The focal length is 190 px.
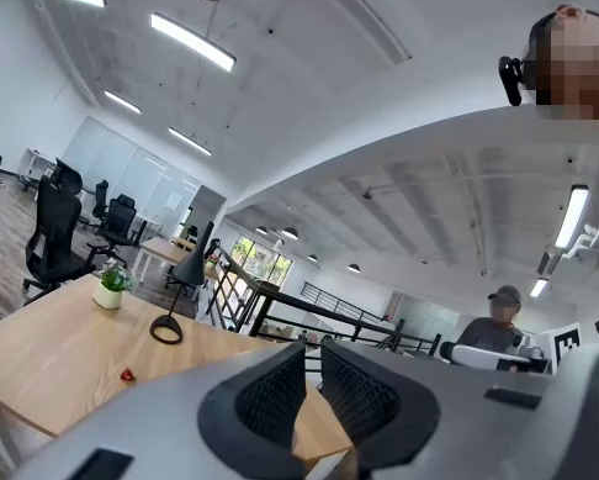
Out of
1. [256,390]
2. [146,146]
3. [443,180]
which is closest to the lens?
[256,390]

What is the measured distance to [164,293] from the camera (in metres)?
2.462

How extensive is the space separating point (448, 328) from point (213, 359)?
247.39 inches

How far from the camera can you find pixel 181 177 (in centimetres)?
454.7

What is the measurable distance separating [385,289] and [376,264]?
2.980ft

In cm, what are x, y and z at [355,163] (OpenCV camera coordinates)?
(40.8, -56.5, 127.8)

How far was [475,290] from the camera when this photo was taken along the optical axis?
12.668 ft

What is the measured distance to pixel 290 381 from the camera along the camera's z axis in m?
0.082

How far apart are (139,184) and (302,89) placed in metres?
4.534

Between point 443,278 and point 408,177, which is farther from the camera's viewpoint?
point 443,278

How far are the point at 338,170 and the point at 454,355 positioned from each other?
149.5 cm

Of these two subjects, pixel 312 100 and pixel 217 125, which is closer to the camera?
pixel 312 100

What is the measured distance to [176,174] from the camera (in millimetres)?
4462

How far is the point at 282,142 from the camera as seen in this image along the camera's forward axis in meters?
3.563

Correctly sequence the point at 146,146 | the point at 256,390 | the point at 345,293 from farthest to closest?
the point at 345,293
the point at 146,146
the point at 256,390

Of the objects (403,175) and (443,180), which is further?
(403,175)

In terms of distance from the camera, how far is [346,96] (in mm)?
2059

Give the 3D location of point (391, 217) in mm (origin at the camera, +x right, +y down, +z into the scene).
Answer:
(2237, -554, 4228)

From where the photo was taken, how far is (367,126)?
1.231m

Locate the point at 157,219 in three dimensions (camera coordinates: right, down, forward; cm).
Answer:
(-377.5, -57.5, 426.7)

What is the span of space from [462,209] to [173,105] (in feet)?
22.299

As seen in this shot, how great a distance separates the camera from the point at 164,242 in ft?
7.855

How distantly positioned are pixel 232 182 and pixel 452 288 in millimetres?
7172
